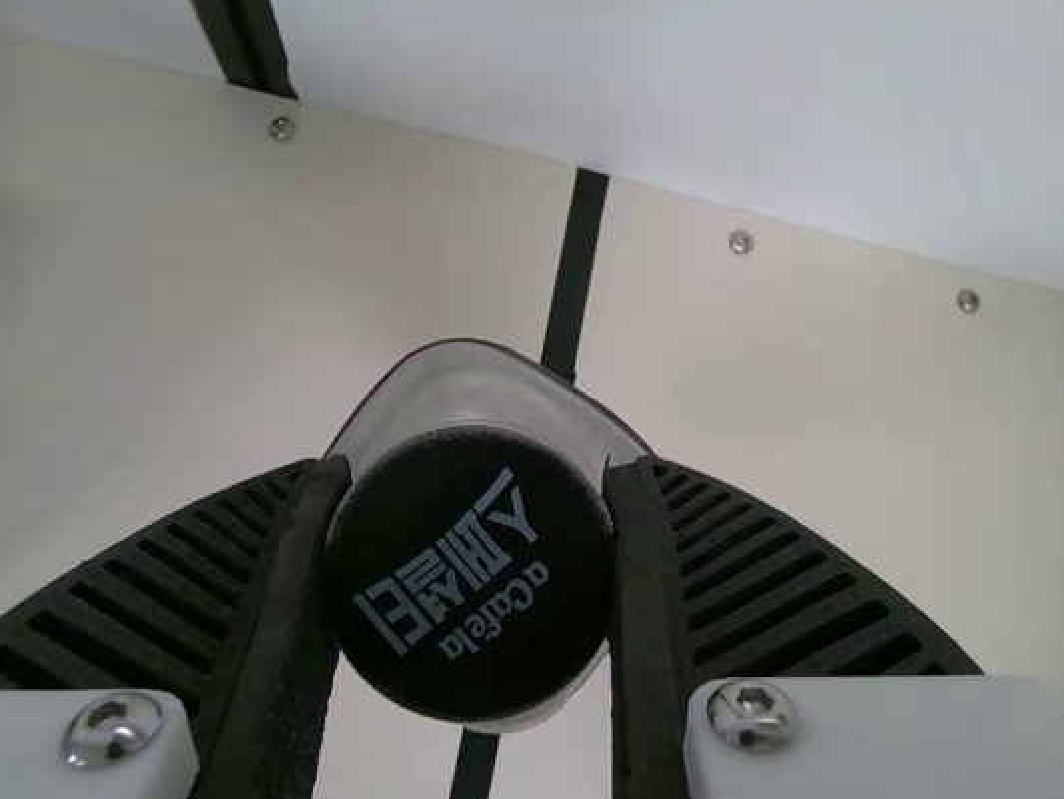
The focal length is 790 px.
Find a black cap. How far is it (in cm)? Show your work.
Location: (466, 584)
Endpoints: (468, 426), (468, 722)
Size in pixels = 722 - 426 = 296 px
Real size ≈ 3.8 cm
Distance from the camera = focal length · real size / size in pixels = 790 · 3.8 / 296 = 10.1 cm
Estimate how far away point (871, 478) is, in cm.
42.5
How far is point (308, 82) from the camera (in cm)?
40.4
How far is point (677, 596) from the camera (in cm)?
8.6
